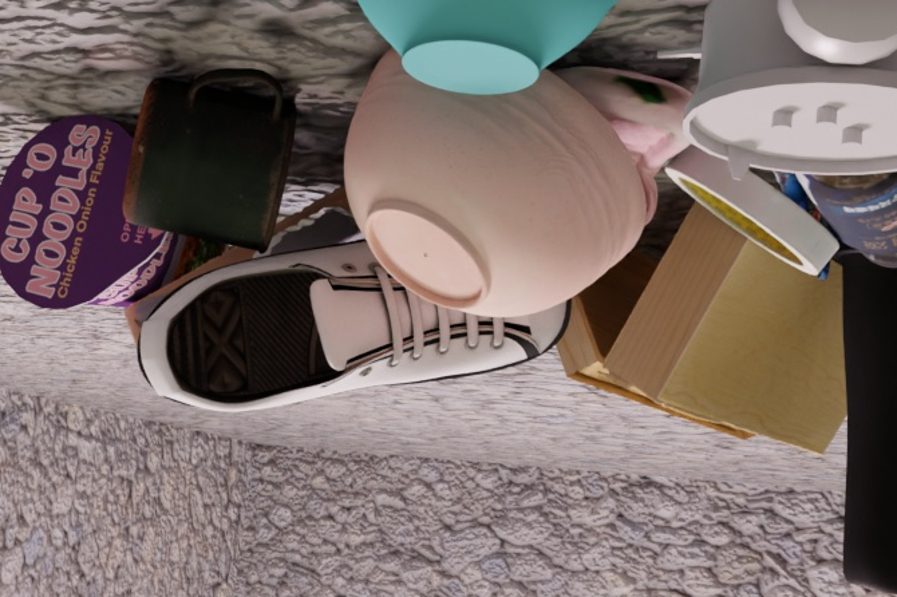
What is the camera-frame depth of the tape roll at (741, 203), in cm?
63.8
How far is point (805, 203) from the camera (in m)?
0.66
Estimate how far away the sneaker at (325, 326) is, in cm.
66.3
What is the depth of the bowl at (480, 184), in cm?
58.4
